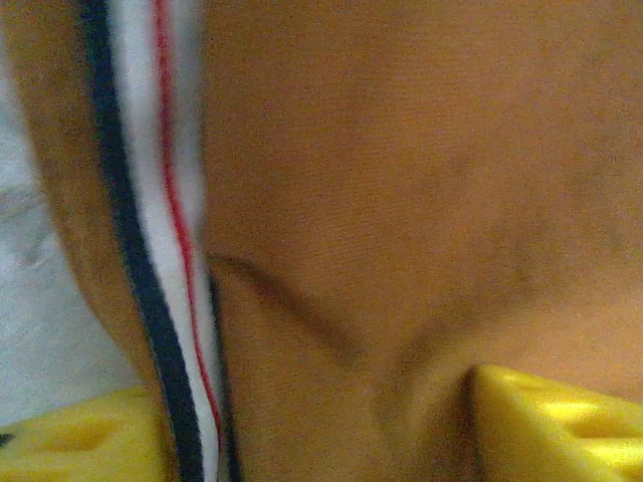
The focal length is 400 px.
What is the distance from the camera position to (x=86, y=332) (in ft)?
0.287

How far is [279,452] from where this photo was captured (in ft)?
0.294

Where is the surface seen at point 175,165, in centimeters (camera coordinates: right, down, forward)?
(-2.9, -1.5, 7.5)

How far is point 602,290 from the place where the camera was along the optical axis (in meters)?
0.112

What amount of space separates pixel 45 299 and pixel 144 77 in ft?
0.168

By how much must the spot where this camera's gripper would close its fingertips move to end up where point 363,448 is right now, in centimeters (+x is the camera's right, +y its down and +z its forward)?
(0.8, 1.6, 0.3)

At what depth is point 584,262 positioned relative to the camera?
0.364 ft

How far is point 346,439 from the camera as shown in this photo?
0.093m

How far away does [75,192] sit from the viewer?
0.072m

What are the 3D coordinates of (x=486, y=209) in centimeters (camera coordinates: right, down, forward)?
(4.3, -0.9, 10.5)

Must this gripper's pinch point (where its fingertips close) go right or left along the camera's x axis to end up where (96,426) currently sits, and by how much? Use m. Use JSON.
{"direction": "left", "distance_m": 0.043}

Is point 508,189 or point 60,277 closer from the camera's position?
point 60,277

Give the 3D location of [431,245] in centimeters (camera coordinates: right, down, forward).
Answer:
(2.5, 0.1, 9.3)

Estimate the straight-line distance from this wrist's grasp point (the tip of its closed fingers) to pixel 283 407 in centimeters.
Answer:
1.4

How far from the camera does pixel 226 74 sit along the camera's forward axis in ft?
0.247

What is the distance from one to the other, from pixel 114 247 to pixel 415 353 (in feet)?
0.224

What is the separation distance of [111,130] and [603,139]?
124 millimetres

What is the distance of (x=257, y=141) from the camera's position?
7.7 centimetres

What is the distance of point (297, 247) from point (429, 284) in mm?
34

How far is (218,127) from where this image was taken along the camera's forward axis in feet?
0.251

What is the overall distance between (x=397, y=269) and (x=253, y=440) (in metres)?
0.050

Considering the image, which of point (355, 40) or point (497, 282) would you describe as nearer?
point (355, 40)

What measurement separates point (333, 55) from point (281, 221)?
0.034 metres

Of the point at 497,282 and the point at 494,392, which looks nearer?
the point at 494,392
